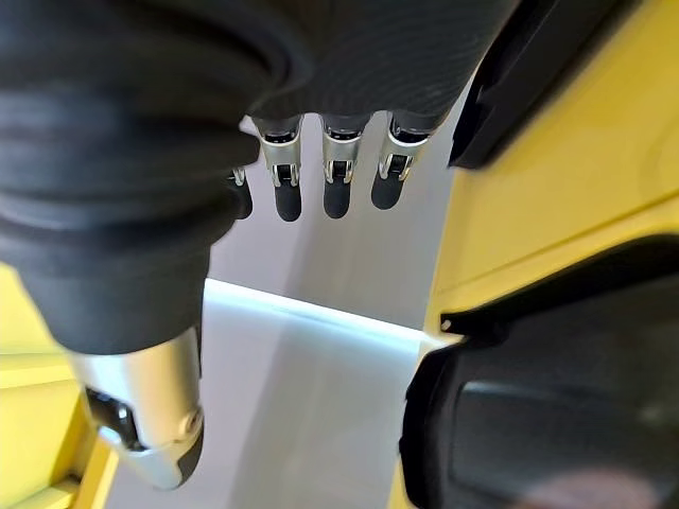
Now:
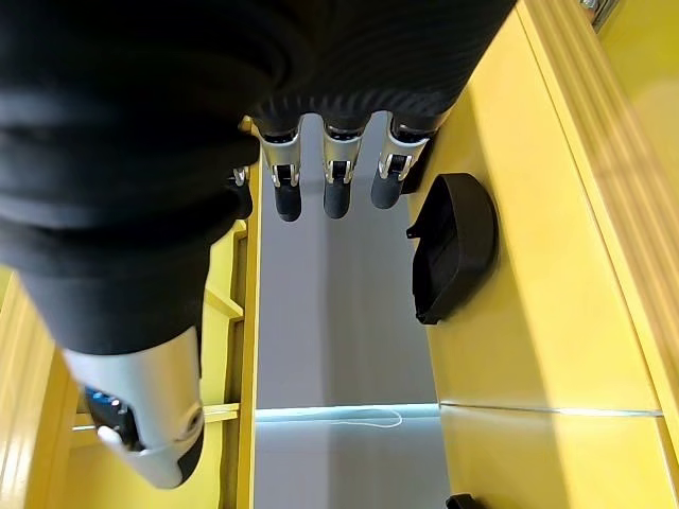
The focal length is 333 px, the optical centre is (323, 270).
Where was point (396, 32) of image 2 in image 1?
on the gripper
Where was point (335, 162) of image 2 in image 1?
on the gripper
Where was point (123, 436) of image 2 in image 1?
on the gripper
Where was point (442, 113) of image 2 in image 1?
on the gripper
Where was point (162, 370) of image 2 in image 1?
on the gripper
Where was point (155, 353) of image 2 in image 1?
on the gripper
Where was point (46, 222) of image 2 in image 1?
on the gripper
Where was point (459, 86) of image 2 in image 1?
on the gripper
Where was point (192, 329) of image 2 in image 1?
on the gripper
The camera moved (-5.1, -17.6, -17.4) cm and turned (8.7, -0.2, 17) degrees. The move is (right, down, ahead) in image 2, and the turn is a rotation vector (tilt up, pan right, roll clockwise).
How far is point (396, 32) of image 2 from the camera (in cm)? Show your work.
Match in image 1: it moves with the camera, so can't triangulate
Depth by eye ≈ 6.4 cm
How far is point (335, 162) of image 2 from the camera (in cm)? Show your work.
Match in image 1: it moves with the camera, so can't triangulate
Depth by eye ≈ 15.3 cm
